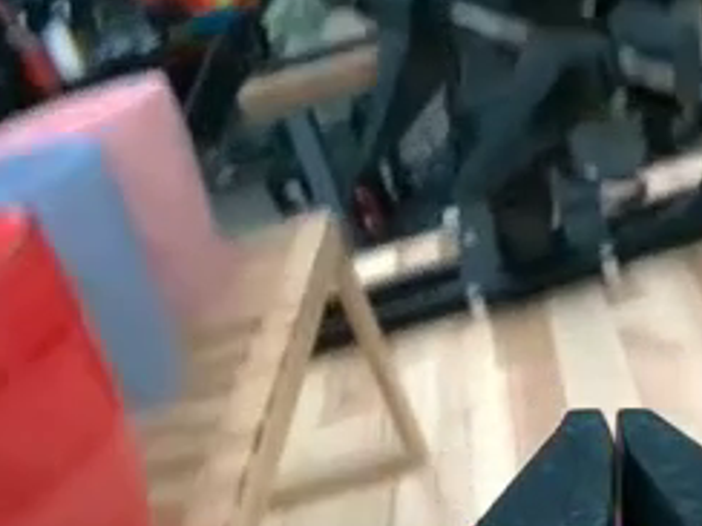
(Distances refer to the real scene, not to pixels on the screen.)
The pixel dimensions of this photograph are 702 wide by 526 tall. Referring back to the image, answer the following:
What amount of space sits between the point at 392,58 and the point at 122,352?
18.7 cm

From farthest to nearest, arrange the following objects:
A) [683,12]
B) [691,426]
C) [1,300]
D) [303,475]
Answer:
[303,475]
[691,426]
[683,12]
[1,300]

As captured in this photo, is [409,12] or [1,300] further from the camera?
[409,12]

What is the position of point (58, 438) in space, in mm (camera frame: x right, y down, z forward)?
(-67, 41, 232)

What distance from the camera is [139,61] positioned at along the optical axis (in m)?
3.73

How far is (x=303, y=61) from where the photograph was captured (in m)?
2.14

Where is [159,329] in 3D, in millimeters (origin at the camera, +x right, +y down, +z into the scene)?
(-74, 27, 391)

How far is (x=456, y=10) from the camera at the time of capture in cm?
42.3

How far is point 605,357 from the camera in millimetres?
603

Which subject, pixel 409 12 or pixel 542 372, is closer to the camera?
pixel 409 12

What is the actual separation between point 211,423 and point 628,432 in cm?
26.9

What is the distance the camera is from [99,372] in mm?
248

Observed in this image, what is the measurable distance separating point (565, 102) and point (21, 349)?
0.26 meters

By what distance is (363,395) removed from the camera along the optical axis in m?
0.68

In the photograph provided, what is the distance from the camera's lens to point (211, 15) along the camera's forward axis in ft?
12.20

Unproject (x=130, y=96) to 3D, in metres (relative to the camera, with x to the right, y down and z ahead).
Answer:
(-0.098, -0.077, 0.457)

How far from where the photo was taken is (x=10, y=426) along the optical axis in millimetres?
223

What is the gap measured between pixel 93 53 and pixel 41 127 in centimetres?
344.9

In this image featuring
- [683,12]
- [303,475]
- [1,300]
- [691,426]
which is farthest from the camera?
[303,475]

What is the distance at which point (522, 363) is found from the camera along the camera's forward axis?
63.6cm

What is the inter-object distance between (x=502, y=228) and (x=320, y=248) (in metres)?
0.28

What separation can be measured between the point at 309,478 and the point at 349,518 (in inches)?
2.39
